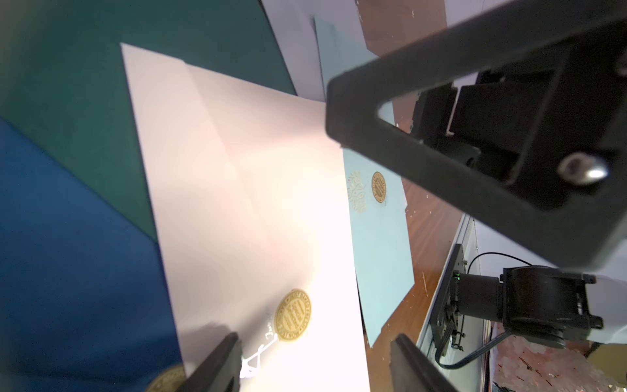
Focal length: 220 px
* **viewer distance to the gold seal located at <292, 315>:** 11.7 cm
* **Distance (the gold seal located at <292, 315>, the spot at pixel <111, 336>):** 7.3 cm
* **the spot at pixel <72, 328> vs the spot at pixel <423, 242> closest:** the spot at pixel <72, 328>
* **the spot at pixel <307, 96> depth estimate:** 13.1 cm
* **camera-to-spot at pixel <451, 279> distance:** 35.0 cm
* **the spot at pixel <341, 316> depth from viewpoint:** 14.8 cm
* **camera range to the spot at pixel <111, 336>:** 6.8 cm
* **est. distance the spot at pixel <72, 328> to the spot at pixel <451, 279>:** 41.3 cm
